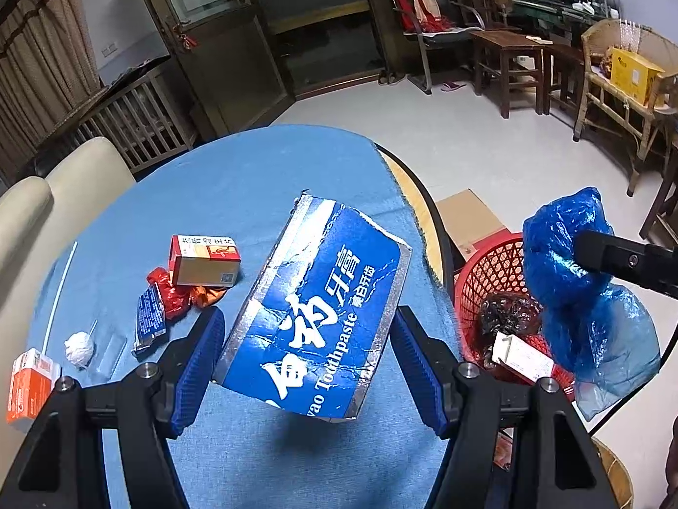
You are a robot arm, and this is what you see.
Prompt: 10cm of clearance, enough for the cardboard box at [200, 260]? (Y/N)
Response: Y.

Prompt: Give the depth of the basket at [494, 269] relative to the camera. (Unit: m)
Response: 0.372m.

